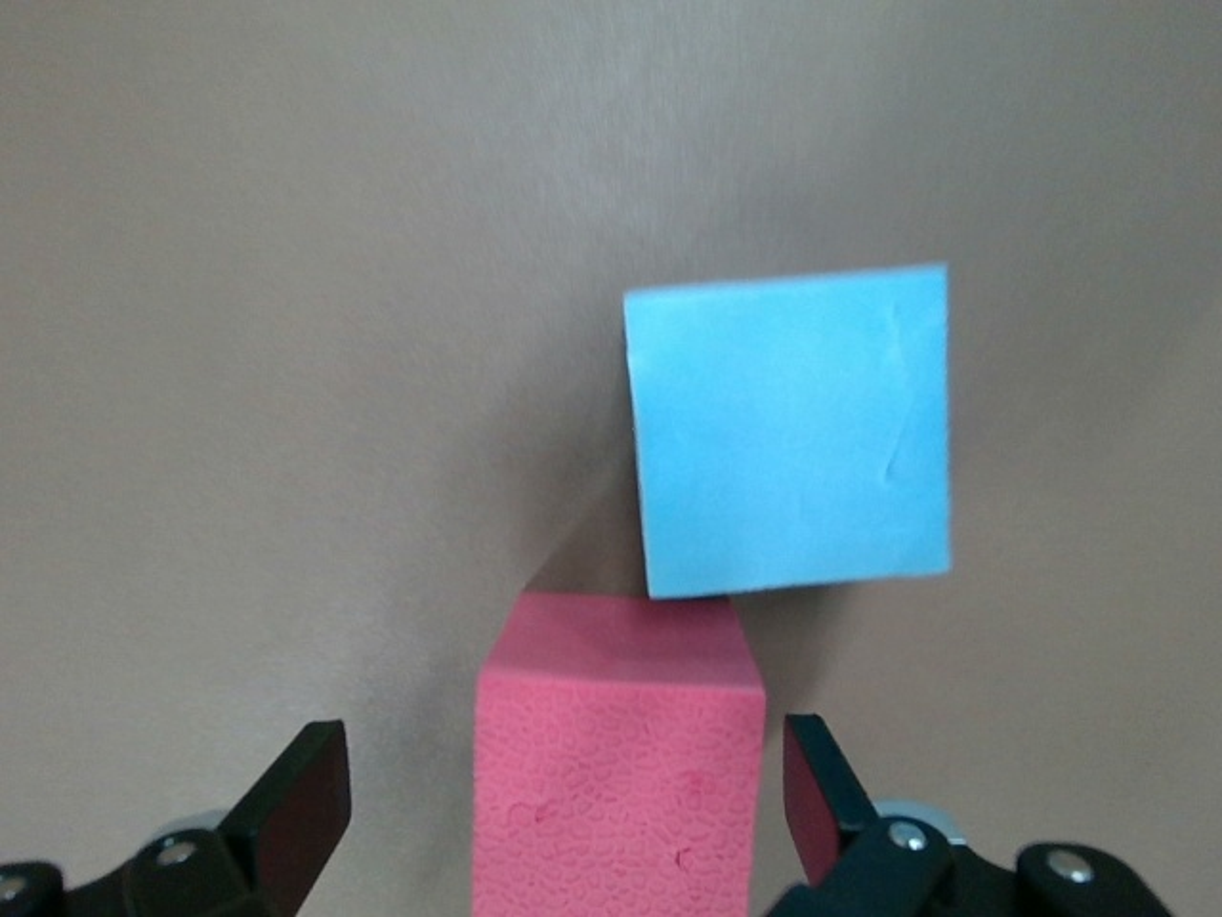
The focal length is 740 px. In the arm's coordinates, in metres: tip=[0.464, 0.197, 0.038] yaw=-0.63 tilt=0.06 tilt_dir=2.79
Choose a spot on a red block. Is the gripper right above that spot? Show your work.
Red block: at (615, 767)
Where the gripper would land: (566, 730)
Gap right in the image ≈ 0.011 m
Gap up in the image ≈ -0.003 m
Image right, in the arm's axes = (cos(yaw), sin(yaw)) = (cos(-0.63), sin(-0.63)) = (0.808, -0.589)
Image up, in the arm's axes = (-sin(yaw), cos(yaw)) = (0.589, 0.808)
Move = gap right × image right + gap up × image up = 0.011 × (0.808, -0.589) + (-0.003) × (0.589, 0.808) = (0.007, -0.009) m
Goal = tip + move = (0.464, 0.197) + (0.007, -0.009) = (0.471, 0.188) m
Length of the move = √(0.007² + (-0.009)²) = 0.011 m
Lined up (within 0.02 m)? 0.011 < 0.02, so yes
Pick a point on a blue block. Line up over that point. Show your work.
Blue block: at (787, 430)
Where the gripper would land: (566, 730)
Gap right in the image ≈ 0.045 m
Gap up in the image ≈ 0.067 m
Image right, in the arm's axes = (cos(yaw), sin(yaw)) = (cos(-0.63), sin(-0.63)) = (0.808, -0.589)
Image up, in the arm's axes = (-sin(yaw), cos(yaw)) = (0.589, 0.808)
Move = gap right × image right + gap up × image up = 0.045 × (0.808, -0.589) + 0.067 × (0.589, 0.808) = (0.076, 0.028) m
Goal = tip + move = (0.464, 0.197) + (0.076, 0.028) = (0.540, 0.225) m
Length of the move = √(0.076² + 0.028²) = 0.081 m
Already lined up (within 0.02 m)? 0.081 ≥ 0.02, so no
